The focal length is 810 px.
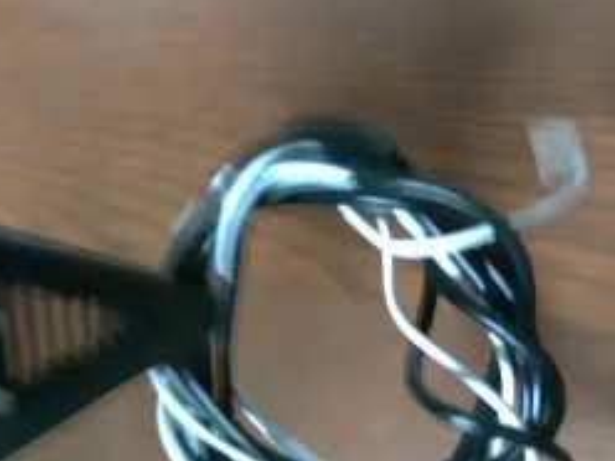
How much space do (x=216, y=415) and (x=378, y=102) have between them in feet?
0.69

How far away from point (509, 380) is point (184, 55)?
348 millimetres

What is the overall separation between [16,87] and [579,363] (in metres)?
0.45

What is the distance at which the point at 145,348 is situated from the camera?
0.767 ft

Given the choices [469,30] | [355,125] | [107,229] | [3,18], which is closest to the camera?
[469,30]

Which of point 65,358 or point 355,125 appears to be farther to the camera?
point 355,125

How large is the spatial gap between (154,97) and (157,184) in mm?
58

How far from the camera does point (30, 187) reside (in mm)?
558

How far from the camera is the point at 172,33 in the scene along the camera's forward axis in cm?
51.2

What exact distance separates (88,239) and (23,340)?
0.30 metres

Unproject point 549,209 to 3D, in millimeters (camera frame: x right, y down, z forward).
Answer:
(102, -9, 332)

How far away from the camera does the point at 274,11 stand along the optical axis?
1.523 feet

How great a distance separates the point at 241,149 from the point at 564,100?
0.593 ft

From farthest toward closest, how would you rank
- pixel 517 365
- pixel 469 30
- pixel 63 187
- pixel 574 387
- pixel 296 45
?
pixel 63 187, pixel 296 45, pixel 469 30, pixel 574 387, pixel 517 365

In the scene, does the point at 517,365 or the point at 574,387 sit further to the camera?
the point at 574,387

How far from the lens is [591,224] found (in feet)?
1.05

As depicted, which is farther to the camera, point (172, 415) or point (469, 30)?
point (469, 30)

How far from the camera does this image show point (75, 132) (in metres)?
0.55

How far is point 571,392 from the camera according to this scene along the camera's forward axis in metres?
0.30

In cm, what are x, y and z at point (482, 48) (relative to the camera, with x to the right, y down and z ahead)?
(8.1, -8.3, 37.4)

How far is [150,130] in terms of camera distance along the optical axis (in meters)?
0.50

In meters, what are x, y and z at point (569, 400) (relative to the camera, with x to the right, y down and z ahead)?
(0.103, 0.067, 0.304)

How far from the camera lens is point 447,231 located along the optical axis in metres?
0.20
